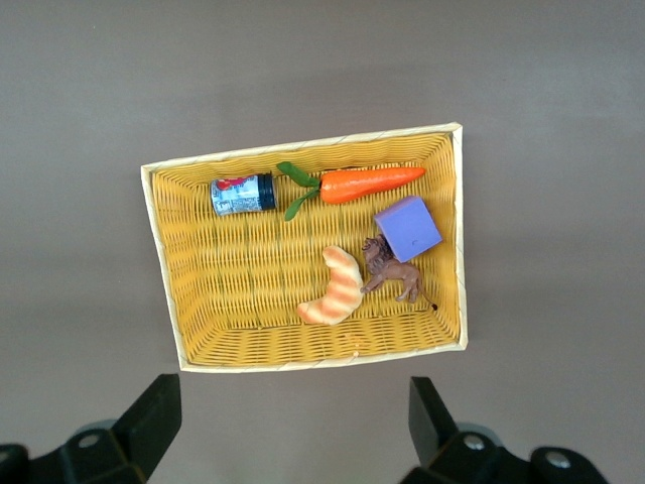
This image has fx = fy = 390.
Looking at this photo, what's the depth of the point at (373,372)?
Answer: approx. 0.589 m
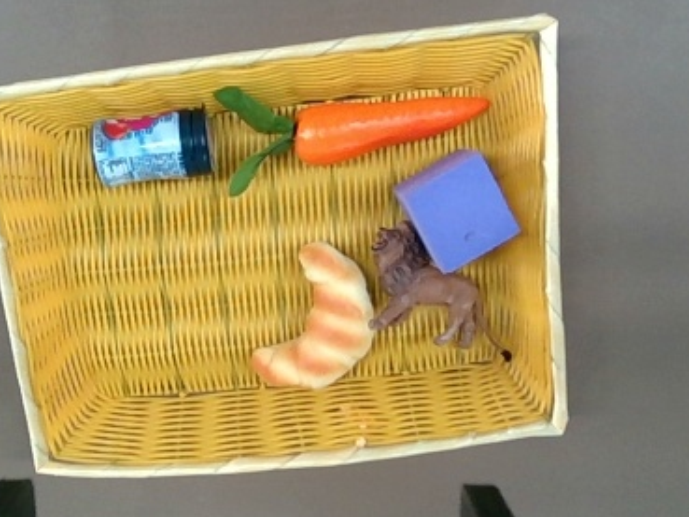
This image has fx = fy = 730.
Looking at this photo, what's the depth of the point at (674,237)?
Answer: approx. 0.565 m
